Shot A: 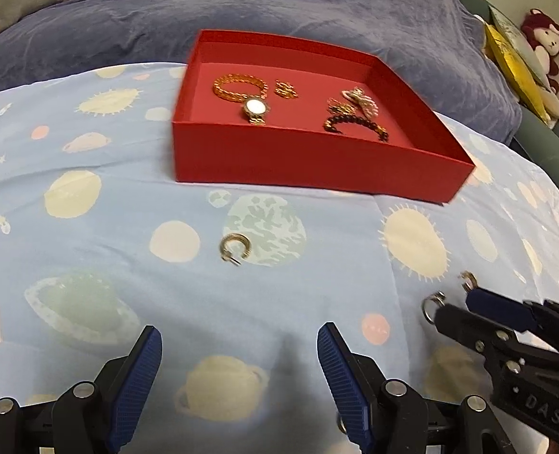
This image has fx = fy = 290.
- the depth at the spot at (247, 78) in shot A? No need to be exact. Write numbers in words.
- three hundred ten millimetres
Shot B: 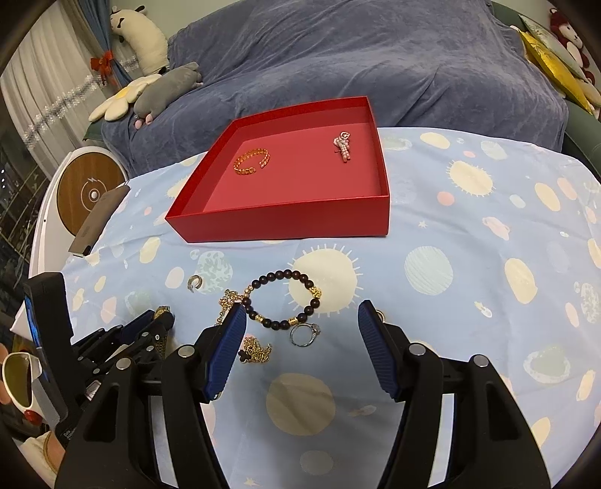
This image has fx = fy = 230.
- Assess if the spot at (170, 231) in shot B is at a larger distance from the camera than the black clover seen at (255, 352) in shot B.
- yes
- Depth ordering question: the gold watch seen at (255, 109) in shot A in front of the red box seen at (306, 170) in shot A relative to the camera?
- no
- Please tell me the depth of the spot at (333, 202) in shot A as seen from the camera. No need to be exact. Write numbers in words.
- two hundred nine millimetres
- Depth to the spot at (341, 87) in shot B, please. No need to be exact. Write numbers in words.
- six hundred six millimetres
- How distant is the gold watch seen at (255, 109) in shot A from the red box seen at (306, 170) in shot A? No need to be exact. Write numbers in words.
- ninety-four millimetres
